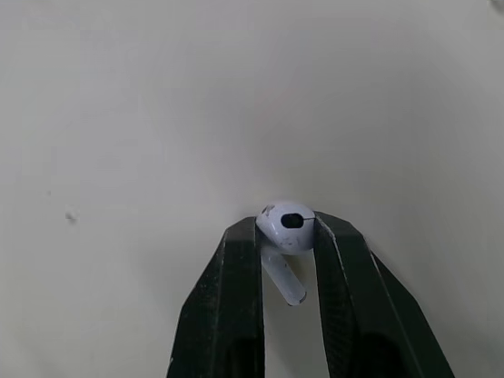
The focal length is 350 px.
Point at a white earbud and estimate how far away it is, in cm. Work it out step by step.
Position in the image: (285, 222)
Edges: (280, 292), (286, 201)
Apparent size = sqrt((286 - 280)^2 + (292 - 201)^2) = 91 px
Physical size: about 2.5 cm
Distance from the camera = focal length * physical size / apparent size = 350 * 2.5 / 91 = 9.6 cm
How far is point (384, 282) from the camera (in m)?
0.067
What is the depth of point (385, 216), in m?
0.099
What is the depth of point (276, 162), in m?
0.101
